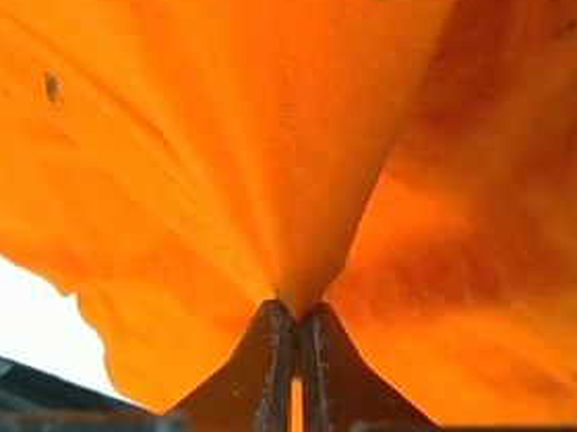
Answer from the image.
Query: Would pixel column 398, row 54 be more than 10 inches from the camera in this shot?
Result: No.
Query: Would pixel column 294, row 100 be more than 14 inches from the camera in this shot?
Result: No.
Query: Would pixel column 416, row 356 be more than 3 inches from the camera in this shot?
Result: Yes.
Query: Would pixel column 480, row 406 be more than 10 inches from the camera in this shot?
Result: No.
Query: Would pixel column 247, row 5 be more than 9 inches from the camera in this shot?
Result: No.
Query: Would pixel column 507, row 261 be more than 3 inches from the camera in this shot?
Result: Yes.
